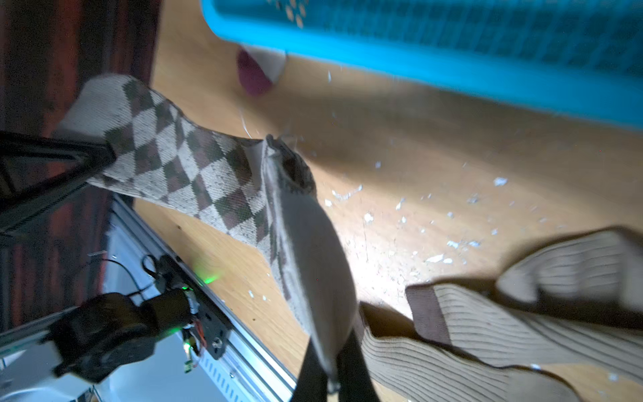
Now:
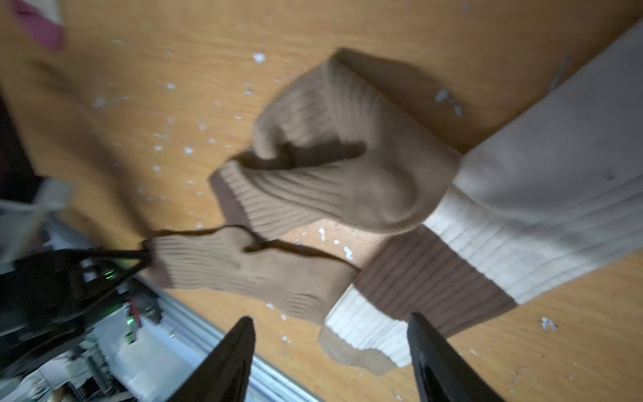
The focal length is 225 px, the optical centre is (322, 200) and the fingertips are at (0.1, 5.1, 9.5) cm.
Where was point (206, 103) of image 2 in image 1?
[416, 190]
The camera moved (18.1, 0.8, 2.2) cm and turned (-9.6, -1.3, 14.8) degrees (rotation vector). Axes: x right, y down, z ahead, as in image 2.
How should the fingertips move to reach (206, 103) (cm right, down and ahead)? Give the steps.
Match in image 1: (416, 190)
Lens distortion: small
Without the rotation = (416, 190) rotated by (9.6, 1.3, -14.8) degrees = (414, 126)
Disparity in x = 414 - 206 = 208 px
Pixels from centre = 414 - 322 = 92 px
Depth = (focal length × move right - pixels from centre × move ahead) / disparity = (225 × 18.1 - 92 × 2.2) / 208 = (4072.5 - 202.4) / 208 = 3870.1 / 208 = 18.6 cm
Right of the camera ≈ -9.6 cm
Down from the camera ≈ -7.5 cm
From the fingertips = (right, down, depth) - fingertips = (-9.6, -7.5, 18.6) - (0.1, 5.1, 9.5) = (-9.7, -12.6, 9.1) cm
Would the fingertips close on that exact spot? no
